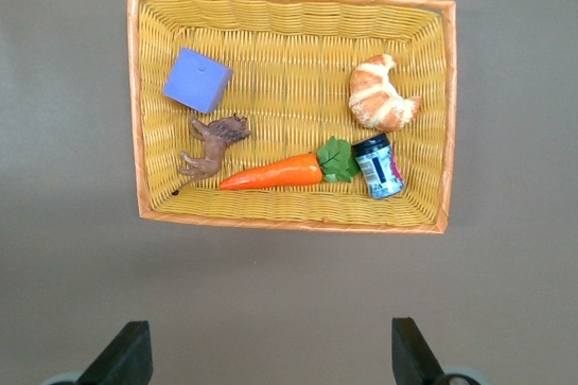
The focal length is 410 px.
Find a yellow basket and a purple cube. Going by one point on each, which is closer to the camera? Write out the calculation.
Yellow basket: at (292, 46), depth: about 55.1 cm
Purple cube: at (197, 81), depth: about 49.9 cm
Compare the depths: 49.9 < 55.1
Closer: purple cube
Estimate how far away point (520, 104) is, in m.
0.56
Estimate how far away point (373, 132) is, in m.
0.56
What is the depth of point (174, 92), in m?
0.50
